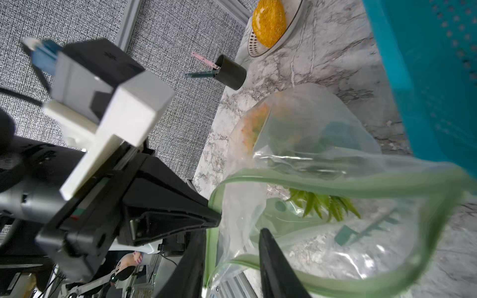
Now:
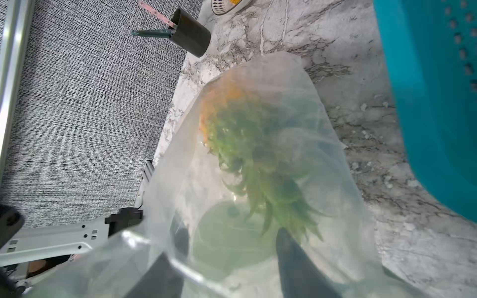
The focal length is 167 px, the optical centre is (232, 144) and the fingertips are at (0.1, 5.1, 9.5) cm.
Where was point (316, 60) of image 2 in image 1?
[342, 87]
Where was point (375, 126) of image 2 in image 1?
[401, 138]
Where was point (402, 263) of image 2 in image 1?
[442, 262]
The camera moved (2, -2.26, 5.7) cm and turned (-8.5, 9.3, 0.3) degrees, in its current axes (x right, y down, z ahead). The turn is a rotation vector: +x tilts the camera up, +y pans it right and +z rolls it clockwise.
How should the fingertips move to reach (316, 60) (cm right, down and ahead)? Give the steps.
In image 1: (342, 87)
Lens distortion: small
With the camera's turn undone = (342, 87) rotated by (8.5, -9.3, -0.3) degrees = (311, 64)
Shift in x = 311 - 316 = -5 px, too small to triangulate
Depth: about 25.4 cm
Right of the camera: about 12.8 cm
Down from the camera: about -11.9 cm
From the fingertips = (right, down, depth) - fingertips = (12.8, -11.9, 25.4) - (0.1, 5.1, 9.5) = (12.7, -17.0, 15.9) cm
Between the fingers? no
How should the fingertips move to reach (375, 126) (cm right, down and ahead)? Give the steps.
In image 1: (401, 138)
Lens distortion: small
With the camera's turn undone = (401, 138) rotated by (8.5, -9.3, -0.3) degrees = (355, 115)
Shift in x = 355 - 375 = -20 px
Pixels from centre = 355 - 232 = 123 px
Depth = (focal length * move right - pixels from centre * move ahead) / shift = (167 * 2 - 123 * 5.7) / (-20) = (334 - 701.1) / (-20) = -367.1 / (-20) = 18.4 cm
Right of the camera = (x - centre x) * depth / focal length = (375 - 232) * 18.4 / 167 = 15.8 cm
Down from the camera = (y - centre y) * depth / focal length = (126 - 144) * 18.4 / 167 = -2.0 cm
From the fingertips = (right, down, depth) - fingertips = (15.8, -2.0, 18.4) - (0.1, 5.1, 9.5) = (15.7, -7.1, 8.9) cm
Between the fingers? no
